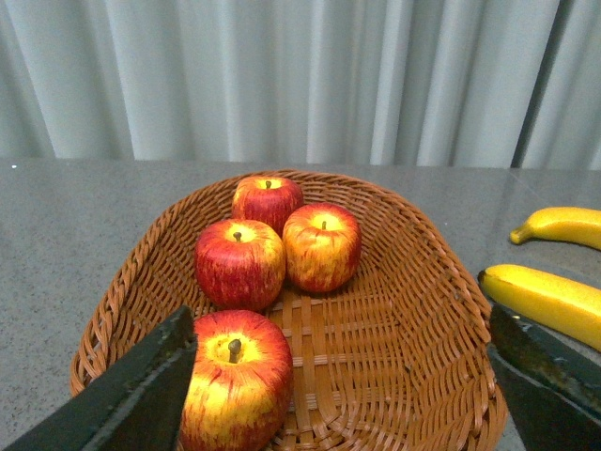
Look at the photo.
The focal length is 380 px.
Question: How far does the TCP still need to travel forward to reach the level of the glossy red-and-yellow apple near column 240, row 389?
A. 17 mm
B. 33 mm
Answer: B

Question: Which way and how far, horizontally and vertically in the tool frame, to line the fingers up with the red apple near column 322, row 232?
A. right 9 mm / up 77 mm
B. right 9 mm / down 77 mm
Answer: B

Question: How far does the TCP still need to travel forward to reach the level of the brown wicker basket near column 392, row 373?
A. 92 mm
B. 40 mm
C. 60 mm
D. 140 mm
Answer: A

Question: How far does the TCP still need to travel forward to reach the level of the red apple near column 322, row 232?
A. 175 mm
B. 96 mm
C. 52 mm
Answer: A

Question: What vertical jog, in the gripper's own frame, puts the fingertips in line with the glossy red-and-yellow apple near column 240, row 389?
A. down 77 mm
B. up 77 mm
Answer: A

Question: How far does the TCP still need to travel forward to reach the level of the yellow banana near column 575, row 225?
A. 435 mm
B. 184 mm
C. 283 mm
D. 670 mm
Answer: C

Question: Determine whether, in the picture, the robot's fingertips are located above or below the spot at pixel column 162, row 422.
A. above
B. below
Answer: A

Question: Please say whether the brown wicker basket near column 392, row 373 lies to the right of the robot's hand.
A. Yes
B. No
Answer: A

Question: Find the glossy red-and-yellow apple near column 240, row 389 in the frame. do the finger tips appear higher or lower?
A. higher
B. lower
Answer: A

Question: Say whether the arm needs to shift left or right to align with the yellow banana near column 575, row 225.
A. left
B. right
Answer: B

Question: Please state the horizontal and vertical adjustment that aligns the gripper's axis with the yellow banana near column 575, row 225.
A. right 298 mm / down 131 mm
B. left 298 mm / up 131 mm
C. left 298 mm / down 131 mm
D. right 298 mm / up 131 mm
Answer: A

